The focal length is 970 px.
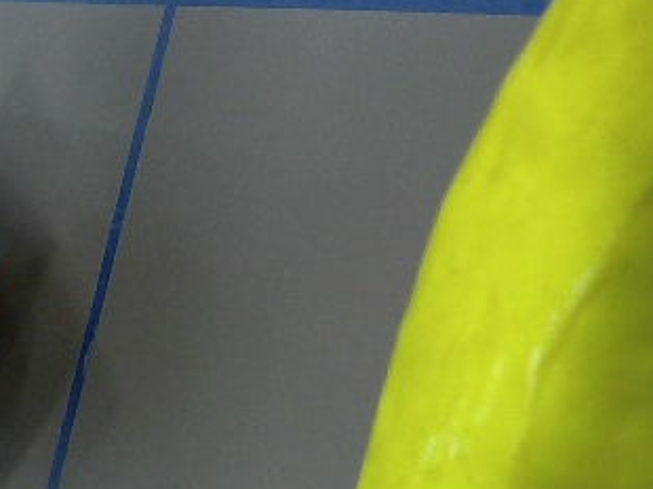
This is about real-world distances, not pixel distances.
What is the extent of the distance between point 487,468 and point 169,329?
1.453 feet

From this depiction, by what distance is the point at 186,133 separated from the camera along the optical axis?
55.4 cm

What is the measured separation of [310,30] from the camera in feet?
1.659

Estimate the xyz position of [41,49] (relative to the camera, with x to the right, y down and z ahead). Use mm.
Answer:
(-190, -129, 664)

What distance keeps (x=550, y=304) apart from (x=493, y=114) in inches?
1.10

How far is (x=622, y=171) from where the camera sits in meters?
0.103

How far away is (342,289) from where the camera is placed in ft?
1.515

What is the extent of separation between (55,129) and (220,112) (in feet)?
0.500

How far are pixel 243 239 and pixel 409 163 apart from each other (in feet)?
0.353

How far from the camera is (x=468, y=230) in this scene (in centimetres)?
11.6

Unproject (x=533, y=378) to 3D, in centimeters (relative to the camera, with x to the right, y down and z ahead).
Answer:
(2.3, 1.5, 10.6)

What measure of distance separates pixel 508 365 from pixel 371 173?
1.174 ft

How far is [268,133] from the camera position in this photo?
51.2 centimetres

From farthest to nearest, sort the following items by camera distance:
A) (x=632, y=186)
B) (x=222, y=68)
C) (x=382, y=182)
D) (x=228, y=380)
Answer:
(x=222, y=68) → (x=228, y=380) → (x=382, y=182) → (x=632, y=186)

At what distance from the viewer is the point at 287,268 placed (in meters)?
0.486

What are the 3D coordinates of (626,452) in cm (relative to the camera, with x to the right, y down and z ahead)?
(3.4, 2.3, 10.7)

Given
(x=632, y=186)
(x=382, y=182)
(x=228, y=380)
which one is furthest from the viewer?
(x=228, y=380)

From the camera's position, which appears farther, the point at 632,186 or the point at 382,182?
the point at 382,182

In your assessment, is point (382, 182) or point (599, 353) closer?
point (599, 353)

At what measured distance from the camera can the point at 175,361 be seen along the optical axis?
528 millimetres

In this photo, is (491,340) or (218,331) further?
(218,331)

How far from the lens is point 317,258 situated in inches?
18.70
